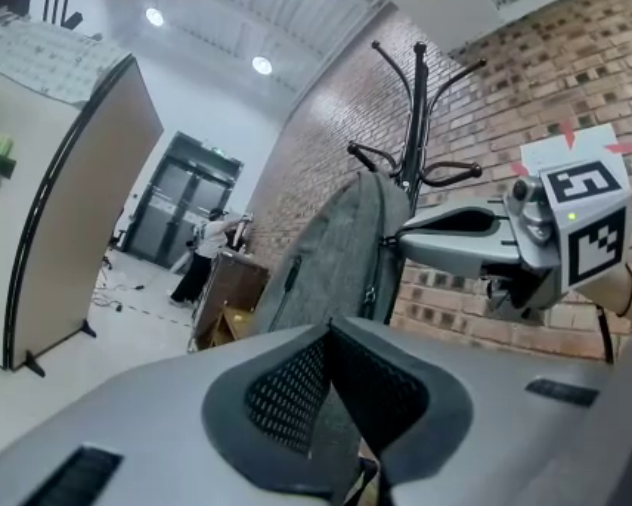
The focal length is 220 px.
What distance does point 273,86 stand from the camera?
4.367 meters

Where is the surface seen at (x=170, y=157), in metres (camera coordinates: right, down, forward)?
(-2.867, -1.768, 3.648)

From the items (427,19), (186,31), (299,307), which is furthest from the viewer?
(186,31)

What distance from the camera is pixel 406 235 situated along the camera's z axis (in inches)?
7.29

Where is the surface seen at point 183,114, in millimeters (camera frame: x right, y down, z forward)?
(-2729, -2697, 3585)

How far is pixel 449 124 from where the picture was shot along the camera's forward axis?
28.99 inches

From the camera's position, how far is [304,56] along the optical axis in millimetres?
3471

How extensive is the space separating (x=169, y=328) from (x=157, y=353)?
1.694 feet

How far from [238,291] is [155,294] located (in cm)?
192.9

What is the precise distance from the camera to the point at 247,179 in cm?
432.8

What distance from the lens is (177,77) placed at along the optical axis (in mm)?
3349

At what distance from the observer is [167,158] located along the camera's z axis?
11.908ft

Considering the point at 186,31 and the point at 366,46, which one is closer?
the point at 366,46

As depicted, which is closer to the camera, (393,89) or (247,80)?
(393,89)

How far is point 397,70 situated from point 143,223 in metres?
4.683

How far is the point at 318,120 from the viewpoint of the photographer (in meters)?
2.416

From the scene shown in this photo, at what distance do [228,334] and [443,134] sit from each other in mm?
1714

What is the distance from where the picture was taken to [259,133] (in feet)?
14.346

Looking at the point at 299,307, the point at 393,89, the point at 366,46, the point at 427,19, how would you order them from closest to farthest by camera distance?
1. the point at 299,307
2. the point at 427,19
3. the point at 393,89
4. the point at 366,46

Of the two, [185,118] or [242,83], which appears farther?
[242,83]

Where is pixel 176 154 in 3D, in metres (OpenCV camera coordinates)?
(-2.771, -1.843, 3.691)

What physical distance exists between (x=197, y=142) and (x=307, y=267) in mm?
4827

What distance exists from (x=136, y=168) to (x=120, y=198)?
24.0 cm
